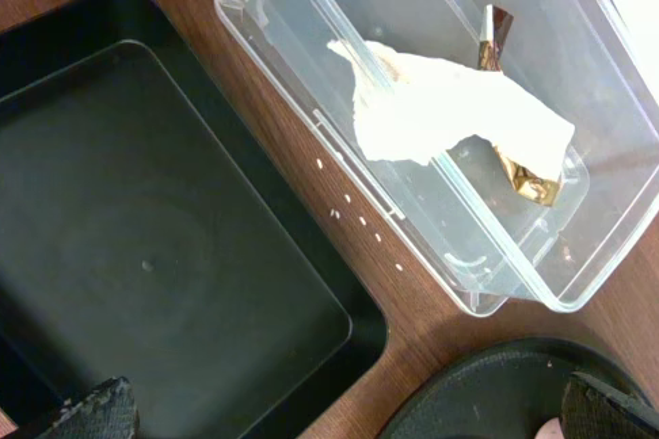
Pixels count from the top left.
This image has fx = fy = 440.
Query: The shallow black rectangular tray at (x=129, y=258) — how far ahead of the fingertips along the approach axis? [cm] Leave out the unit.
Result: 17.0
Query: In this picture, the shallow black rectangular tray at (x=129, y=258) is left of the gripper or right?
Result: left
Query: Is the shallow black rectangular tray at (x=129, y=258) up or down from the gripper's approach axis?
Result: down
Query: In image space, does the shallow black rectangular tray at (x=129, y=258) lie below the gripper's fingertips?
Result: no
